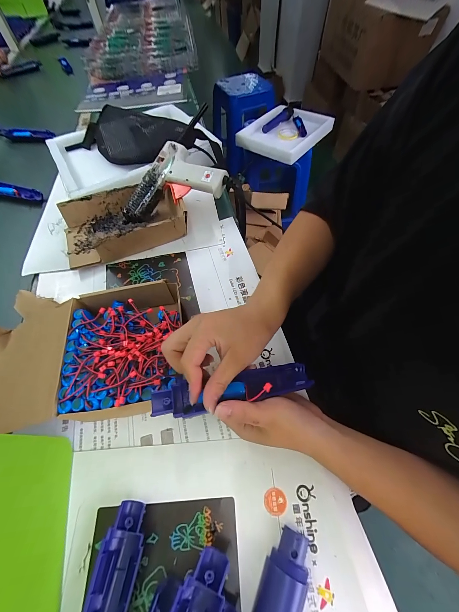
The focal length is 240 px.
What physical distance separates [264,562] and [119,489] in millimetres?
163

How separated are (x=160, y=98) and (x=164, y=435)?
3.162ft

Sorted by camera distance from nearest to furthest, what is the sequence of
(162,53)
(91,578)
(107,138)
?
(91,578) < (107,138) < (162,53)

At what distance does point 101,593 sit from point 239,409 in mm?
208

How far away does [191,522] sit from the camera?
0.250m

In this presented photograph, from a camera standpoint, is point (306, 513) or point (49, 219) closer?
point (306, 513)

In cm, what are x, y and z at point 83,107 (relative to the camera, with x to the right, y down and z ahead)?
(-45.6, -61.9, 75.7)

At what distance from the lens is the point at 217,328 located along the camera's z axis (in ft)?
0.789

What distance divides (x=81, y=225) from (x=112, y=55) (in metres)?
0.791

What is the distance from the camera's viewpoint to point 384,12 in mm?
993

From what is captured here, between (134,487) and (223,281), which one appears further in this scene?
(223,281)

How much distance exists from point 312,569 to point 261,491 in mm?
72

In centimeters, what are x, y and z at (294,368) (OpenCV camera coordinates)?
(7.5, 7.2, 28.1)

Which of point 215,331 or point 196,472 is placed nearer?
point 215,331

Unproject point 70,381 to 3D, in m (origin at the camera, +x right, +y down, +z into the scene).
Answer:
(-0.183, 0.086, 0.280)

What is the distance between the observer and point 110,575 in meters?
0.229

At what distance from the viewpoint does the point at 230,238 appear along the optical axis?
17.71 inches

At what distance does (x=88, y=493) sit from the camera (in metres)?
0.265

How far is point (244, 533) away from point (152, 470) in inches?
4.52

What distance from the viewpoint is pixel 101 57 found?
0.827m

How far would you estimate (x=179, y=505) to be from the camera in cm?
25.7

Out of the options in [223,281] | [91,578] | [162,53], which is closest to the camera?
[91,578]

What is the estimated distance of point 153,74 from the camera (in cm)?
83.5
